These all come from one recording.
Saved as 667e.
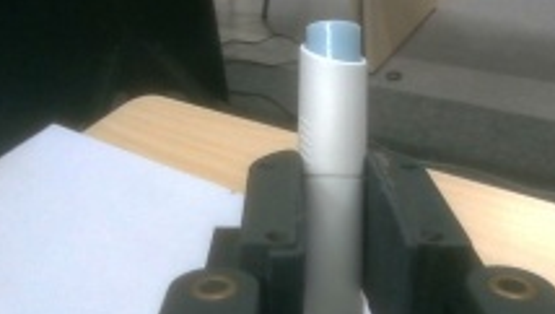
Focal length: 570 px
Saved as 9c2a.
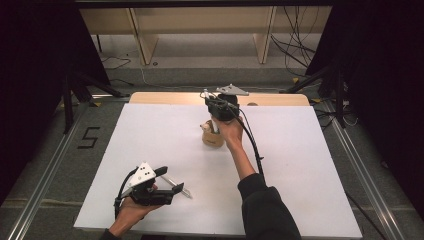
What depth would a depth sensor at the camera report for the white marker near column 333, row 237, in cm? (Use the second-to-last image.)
8.9 cm
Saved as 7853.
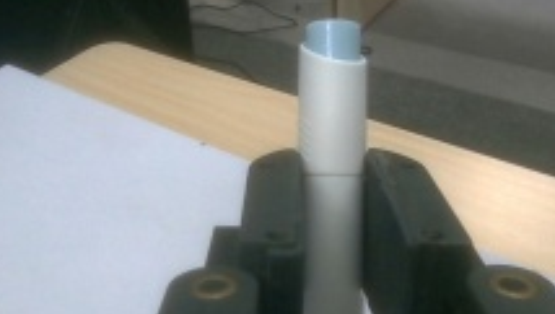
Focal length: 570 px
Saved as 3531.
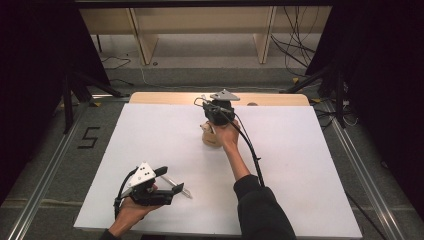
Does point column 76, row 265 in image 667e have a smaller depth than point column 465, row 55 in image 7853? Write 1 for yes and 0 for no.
1
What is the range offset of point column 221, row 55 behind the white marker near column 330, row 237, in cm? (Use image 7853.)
170.7 cm
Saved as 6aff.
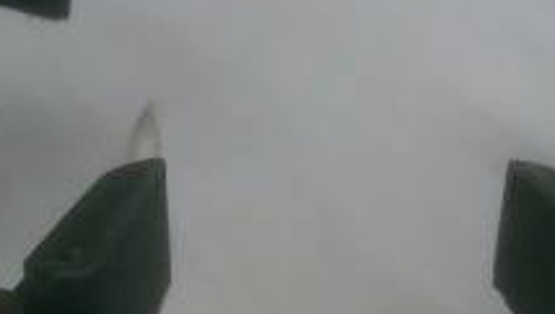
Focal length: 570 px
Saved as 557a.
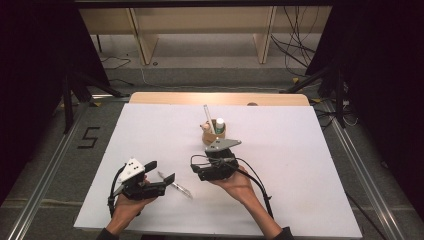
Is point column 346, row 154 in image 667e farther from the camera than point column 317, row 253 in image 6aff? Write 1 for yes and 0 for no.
0
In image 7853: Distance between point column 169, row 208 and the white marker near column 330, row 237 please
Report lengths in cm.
23.3 cm
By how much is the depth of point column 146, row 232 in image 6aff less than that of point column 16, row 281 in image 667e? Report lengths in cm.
25.2 cm
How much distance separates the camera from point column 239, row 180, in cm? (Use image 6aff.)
22.9 cm
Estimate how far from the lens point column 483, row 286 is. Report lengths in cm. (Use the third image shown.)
6.7 cm
